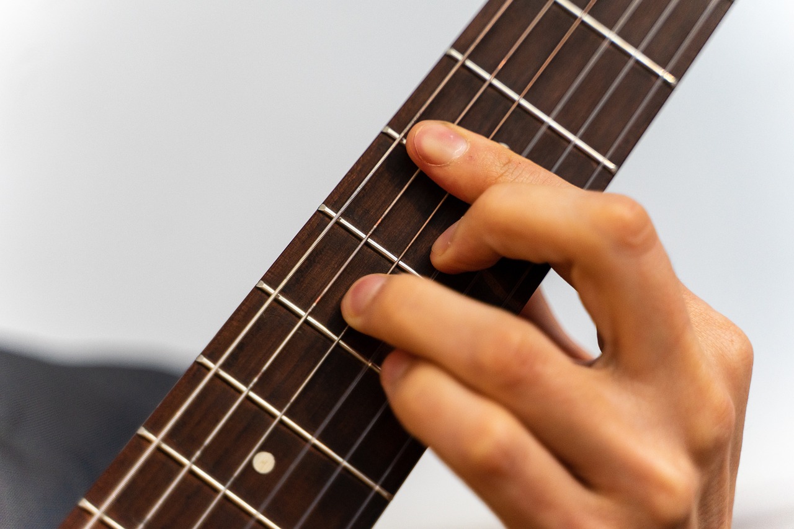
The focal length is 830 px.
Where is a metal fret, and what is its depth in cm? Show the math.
Pixel: (294, 426)
Edge pixels: (199, 356), (390, 498)
Apparent size = sqrt((390 - 199)^2 + (498 - 356)^2) = 238 px
Actual size: about 5.1 cm
Depth = focal length * actual size / apparent size = 830 * 5.1 / 238 = 17.8 cm
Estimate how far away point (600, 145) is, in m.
0.20
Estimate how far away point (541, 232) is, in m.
0.16
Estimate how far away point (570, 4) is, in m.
0.21
